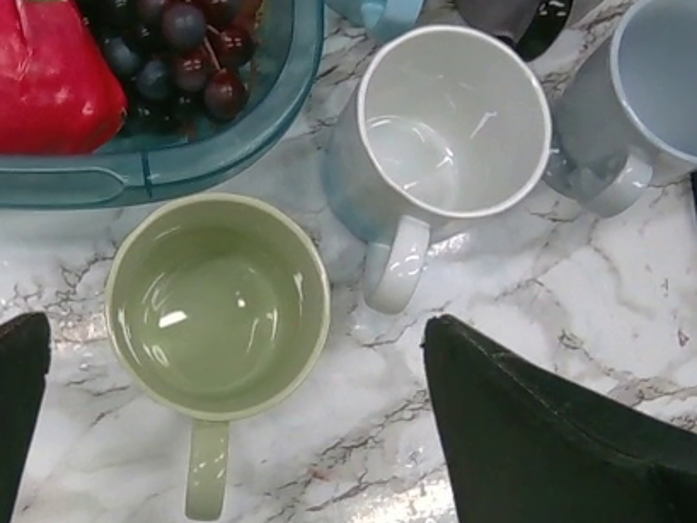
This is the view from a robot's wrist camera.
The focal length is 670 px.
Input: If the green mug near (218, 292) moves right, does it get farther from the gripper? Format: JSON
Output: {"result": false}
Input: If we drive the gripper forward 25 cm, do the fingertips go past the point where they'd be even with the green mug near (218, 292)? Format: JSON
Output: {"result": true}
